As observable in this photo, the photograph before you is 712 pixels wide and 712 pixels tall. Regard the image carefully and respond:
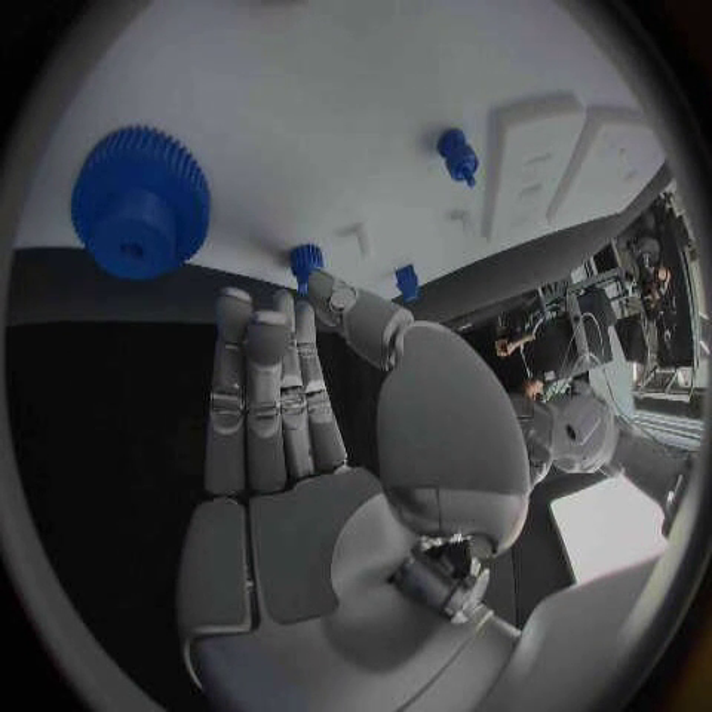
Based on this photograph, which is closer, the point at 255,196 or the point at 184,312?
the point at 255,196

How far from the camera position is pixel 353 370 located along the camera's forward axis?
0.944 metres

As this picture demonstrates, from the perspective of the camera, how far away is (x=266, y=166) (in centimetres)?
6.3

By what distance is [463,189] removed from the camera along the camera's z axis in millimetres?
92

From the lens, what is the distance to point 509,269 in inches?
9.67

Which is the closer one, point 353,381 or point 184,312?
point 184,312

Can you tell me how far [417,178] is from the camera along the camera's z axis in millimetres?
85

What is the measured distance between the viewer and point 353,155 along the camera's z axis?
0.068m

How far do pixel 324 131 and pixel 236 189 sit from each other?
0.137 feet

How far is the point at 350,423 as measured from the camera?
0.833 meters

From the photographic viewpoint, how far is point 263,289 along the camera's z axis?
160 mm

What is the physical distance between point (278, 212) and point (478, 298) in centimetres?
46.6

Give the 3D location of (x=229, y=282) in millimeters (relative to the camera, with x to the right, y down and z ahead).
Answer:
(-92, -44, 132)

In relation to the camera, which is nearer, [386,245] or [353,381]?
[386,245]

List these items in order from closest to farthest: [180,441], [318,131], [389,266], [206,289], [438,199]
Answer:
[318,131] < [438,199] < [206,289] < [389,266] < [180,441]

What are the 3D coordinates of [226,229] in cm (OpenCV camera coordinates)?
(-6.4, -5.3, 8.5)

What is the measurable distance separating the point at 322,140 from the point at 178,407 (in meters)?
0.466

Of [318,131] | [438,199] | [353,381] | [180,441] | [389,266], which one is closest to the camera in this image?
[318,131]

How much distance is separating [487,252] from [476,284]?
12.6 centimetres

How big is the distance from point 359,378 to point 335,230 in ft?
2.869

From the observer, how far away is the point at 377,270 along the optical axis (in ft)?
0.579

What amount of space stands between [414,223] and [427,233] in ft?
0.067

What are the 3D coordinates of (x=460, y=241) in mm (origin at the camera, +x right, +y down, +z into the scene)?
(98, -81, 150)
